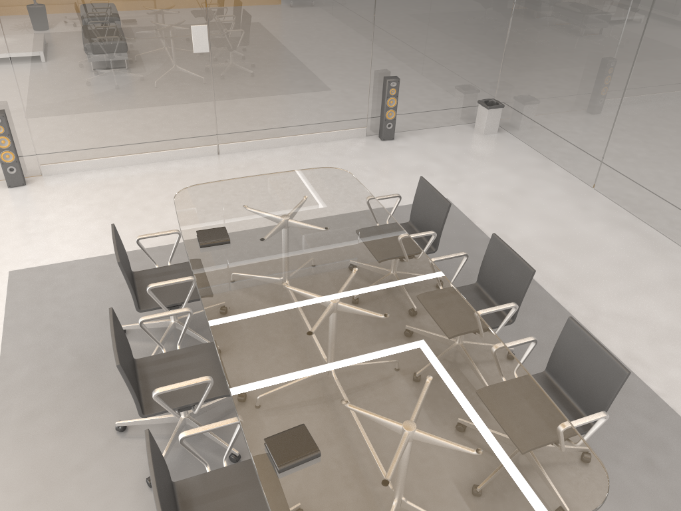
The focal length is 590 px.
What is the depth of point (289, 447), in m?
2.367
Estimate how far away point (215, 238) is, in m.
3.605
